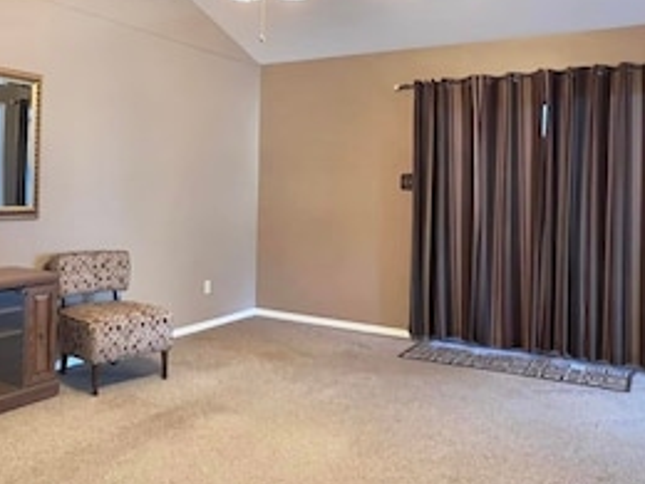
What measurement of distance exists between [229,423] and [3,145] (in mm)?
2126

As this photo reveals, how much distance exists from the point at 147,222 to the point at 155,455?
2.34 m

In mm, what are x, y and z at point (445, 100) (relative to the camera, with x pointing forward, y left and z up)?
(5375, -945, 1135)

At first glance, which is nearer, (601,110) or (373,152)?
(601,110)

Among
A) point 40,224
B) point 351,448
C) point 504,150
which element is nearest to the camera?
point 351,448

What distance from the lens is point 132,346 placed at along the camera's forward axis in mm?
4145

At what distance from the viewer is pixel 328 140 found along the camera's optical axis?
237 inches

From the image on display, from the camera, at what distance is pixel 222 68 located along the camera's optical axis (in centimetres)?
580

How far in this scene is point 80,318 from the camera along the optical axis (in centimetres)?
401

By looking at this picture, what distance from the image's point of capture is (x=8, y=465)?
9.79 ft

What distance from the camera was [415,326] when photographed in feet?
18.5

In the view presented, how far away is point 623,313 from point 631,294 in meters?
0.15

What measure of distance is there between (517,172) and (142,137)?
9.28 feet

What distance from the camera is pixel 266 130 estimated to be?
6.32 m

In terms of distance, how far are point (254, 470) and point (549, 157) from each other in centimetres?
323

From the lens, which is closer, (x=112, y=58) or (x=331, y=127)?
(x=112, y=58)

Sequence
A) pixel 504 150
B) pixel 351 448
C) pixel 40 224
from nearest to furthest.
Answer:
pixel 351 448, pixel 40 224, pixel 504 150

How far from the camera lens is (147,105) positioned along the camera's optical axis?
5.03m

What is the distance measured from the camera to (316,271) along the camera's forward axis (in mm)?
6185

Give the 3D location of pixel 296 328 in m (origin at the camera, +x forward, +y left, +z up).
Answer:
(5.95, 0.25, -0.73)

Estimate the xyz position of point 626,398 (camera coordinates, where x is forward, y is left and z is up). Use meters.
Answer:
(4.32, -1.81, -0.92)

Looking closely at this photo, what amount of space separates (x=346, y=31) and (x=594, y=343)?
300 cm

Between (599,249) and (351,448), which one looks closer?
(351,448)
